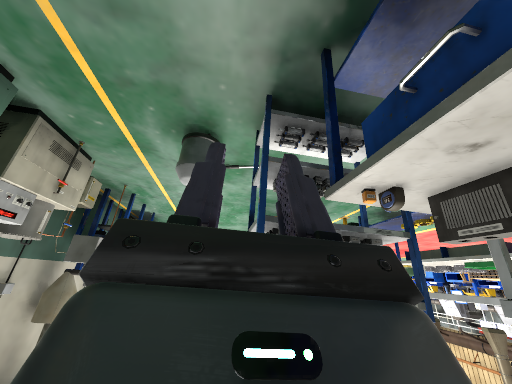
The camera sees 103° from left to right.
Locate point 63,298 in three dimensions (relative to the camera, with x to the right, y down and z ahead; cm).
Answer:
(-234.4, 129.7, 250.8)

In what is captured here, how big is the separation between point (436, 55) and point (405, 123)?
0.133 m

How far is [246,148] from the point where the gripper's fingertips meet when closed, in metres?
1.828

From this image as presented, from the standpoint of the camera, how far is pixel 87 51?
1.168m

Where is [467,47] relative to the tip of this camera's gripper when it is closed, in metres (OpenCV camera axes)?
(0.372, -0.233, 0.208)

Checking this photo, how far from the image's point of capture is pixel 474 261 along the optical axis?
6.423 feet

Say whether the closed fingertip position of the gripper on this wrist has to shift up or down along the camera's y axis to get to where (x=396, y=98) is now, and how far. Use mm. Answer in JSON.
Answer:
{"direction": "up", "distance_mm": 211}

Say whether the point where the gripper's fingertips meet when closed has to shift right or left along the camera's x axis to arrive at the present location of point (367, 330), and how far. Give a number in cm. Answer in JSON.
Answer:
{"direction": "right", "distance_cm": 3.0}

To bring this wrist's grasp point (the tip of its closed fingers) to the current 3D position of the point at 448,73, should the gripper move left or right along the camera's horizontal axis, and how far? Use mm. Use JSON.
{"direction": "right", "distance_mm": 365}

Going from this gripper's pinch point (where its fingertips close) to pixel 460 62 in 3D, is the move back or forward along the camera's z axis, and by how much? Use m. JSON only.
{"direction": "forward", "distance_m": 0.216}

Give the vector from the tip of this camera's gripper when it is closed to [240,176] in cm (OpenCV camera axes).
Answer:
(-18.5, -16.7, 233.6)

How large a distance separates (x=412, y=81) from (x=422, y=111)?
9.0 centimetres

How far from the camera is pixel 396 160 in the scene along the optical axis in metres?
0.509

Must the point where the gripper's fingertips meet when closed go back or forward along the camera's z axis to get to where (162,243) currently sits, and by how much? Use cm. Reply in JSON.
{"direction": "back", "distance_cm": 9.3}

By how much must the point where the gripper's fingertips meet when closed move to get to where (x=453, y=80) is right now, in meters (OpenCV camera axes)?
(0.363, -0.184, 0.224)

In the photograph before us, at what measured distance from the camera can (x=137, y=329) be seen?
42mm

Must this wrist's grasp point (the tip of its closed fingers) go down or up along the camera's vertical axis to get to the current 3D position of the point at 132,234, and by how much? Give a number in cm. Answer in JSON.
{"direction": "down", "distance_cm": 3.2}

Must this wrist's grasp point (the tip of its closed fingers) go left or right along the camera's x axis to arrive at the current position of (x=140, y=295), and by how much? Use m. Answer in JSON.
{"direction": "left", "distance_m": 0.024}

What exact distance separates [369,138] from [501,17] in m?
0.301

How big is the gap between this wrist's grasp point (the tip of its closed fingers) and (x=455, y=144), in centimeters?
52.1
